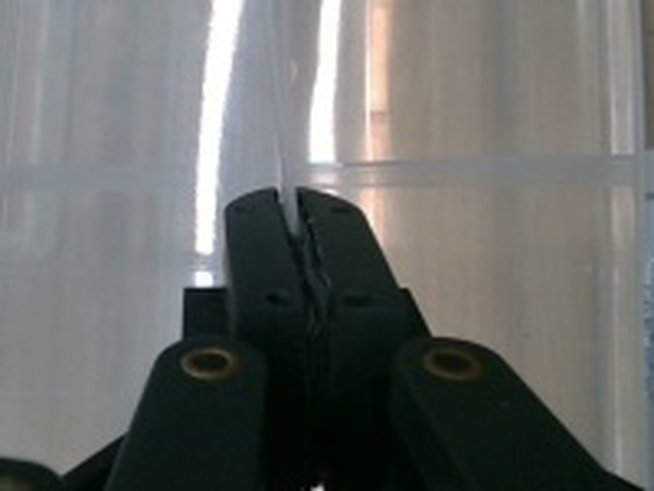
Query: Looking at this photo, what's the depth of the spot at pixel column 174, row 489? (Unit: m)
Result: 0.056
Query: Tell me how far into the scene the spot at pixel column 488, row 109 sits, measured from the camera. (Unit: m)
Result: 0.291
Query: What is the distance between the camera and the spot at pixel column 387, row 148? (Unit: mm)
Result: 297
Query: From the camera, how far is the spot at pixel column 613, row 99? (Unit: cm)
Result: 28.2
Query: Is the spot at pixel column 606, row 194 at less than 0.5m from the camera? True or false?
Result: True
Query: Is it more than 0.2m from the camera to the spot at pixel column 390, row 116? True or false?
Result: True
